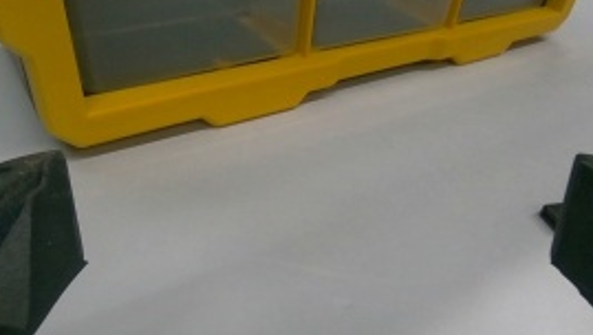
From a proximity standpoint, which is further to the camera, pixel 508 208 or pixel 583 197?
pixel 508 208

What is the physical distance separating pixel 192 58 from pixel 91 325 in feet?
0.433

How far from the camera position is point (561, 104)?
0.314 meters

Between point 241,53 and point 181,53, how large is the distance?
32 mm

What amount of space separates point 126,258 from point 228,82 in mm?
103

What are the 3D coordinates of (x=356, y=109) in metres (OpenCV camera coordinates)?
(0.035, -0.034, 0.281)

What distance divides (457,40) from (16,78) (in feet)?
0.899

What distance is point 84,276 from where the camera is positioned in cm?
16.6

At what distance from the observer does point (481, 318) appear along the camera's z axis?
0.554 feet

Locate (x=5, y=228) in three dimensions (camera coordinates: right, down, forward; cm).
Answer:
(-4.1, 0.9, 6.6)

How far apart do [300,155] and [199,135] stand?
0.052m

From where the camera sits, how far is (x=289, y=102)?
0.268 metres

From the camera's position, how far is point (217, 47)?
0.236 metres

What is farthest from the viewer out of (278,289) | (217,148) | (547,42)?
(547,42)

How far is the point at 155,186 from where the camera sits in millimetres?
209

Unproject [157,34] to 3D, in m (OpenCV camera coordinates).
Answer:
(-0.061, -0.058, 0.214)

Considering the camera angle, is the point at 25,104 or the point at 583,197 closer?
the point at 583,197

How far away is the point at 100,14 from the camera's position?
195 millimetres

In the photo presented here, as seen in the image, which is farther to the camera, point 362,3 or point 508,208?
point 362,3

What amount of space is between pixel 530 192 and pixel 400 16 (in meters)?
0.132

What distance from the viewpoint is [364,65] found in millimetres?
292

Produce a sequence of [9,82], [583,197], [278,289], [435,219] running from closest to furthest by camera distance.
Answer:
[583,197]
[278,289]
[435,219]
[9,82]

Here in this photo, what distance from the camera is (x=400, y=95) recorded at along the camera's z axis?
30.0 centimetres
